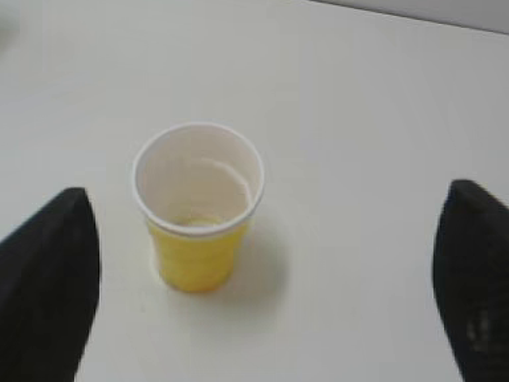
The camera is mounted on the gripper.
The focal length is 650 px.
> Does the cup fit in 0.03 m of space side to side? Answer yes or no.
no
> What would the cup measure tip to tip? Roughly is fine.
approx. 0.09 m
